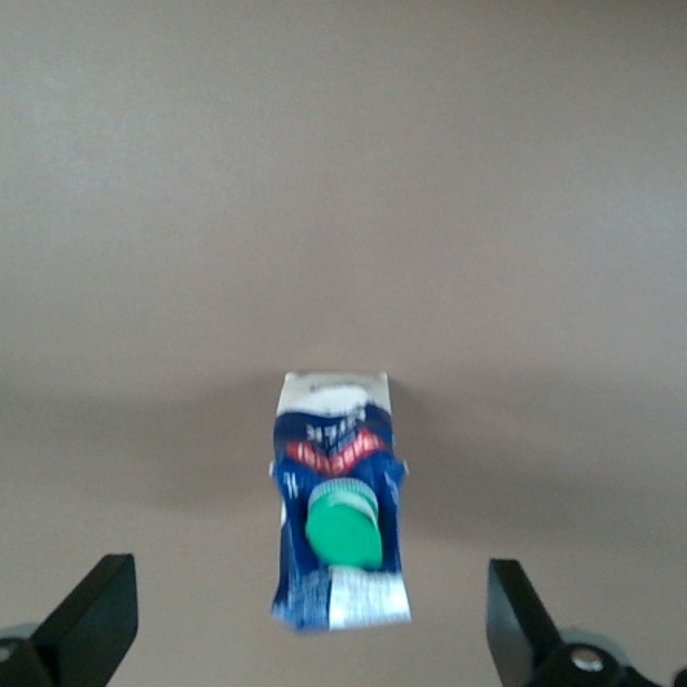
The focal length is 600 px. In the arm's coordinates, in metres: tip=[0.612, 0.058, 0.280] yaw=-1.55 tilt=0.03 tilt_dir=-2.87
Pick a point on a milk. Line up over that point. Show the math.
Milk: pixel (340, 493)
Where the gripper would land: (331, 425)
Gap right in the image ≈ 0.005 m
Gap up in the image ≈ -0.012 m
Image right, in the arm's axes = (cos(yaw), sin(yaw)) = (cos(-1.55), sin(-1.55)) = (0.021, -1.000)
Image up, in the arm's axes = (-sin(yaw), cos(yaw)) = (1.000, 0.021)
Move = gap right * image right + gap up * image up = 0.005 * (0.021, -1.000) + (-0.012) * (1.000, 0.021) = (-0.012, -0.005) m
Target = tip + move = (0.612, 0.058) + (-0.012, -0.005) = (0.600, 0.053) m
Distance to move = sqrt((-0.012)^2 + (-0.005)^2) = 0.013 m
Lined up already (within 0.02 m)? 0.013 < 0.02, so yes
